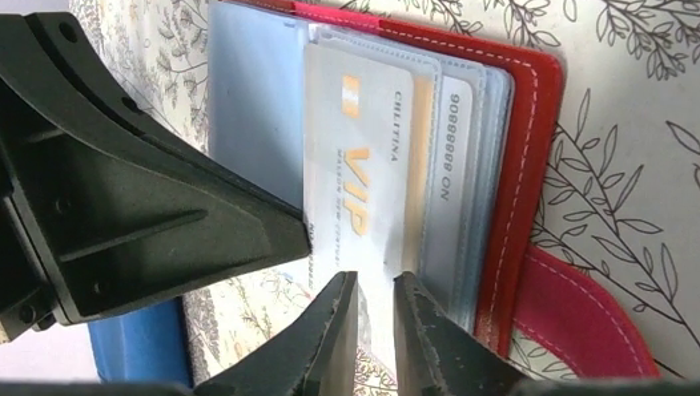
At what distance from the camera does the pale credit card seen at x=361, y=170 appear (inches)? 6.4 in
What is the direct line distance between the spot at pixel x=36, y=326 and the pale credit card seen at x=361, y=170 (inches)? 4.8 in
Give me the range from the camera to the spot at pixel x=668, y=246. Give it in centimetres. 10.0 cm
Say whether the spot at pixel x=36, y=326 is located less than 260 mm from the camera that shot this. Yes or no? yes
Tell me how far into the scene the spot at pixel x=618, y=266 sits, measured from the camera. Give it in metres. 0.110 m
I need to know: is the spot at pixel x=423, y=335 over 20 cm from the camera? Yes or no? no
